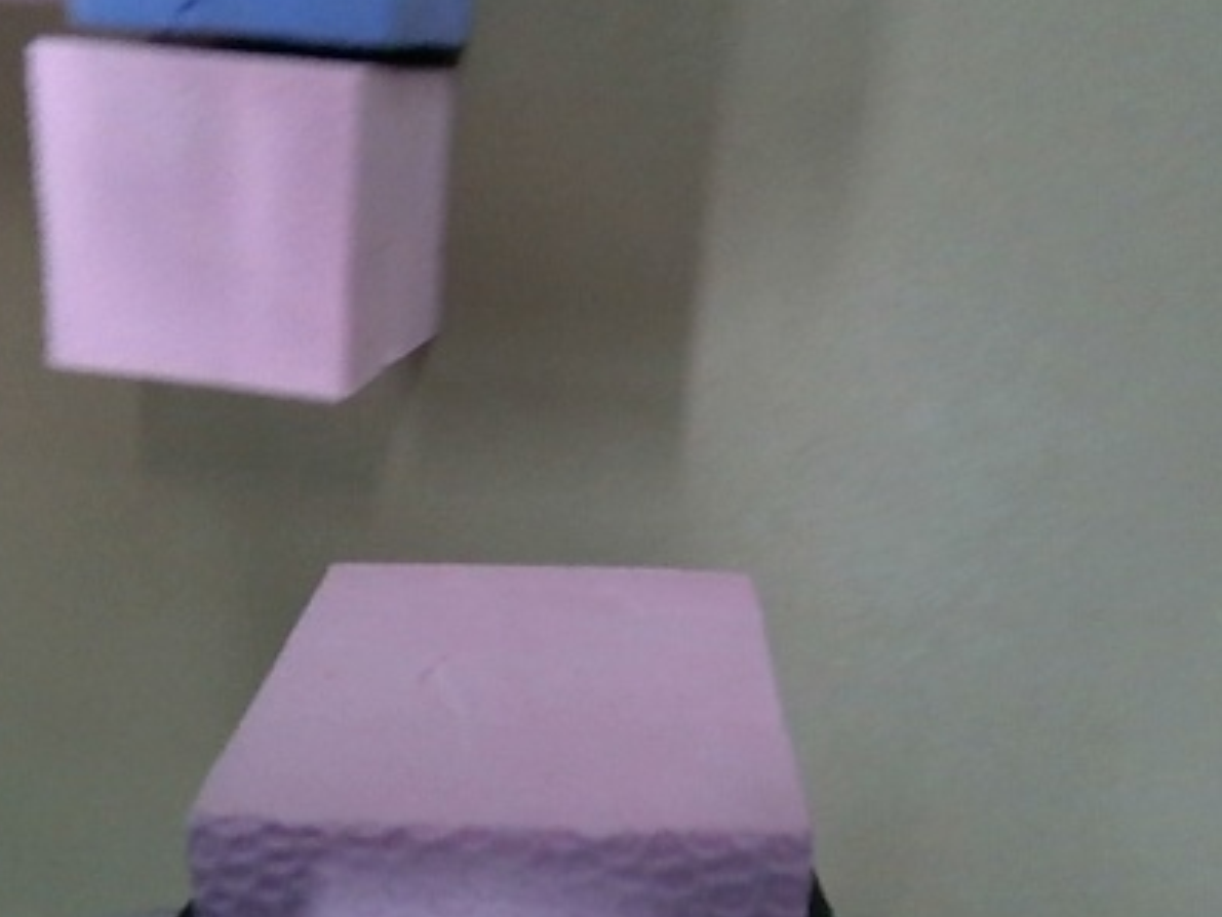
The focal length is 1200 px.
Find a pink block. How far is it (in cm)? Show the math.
Pixel: (503, 853)
Edge pixels: (192, 867), (807, 867)
Span in pixels = 807 − 192 = 615 px
True span ≈ 5.8 cm
Distance from the camera = focal length × true span / span in pixels = 1200 × 5.8 / 615 = 11.3 cm
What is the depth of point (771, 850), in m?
0.11
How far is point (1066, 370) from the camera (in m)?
0.26
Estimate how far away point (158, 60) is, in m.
0.21
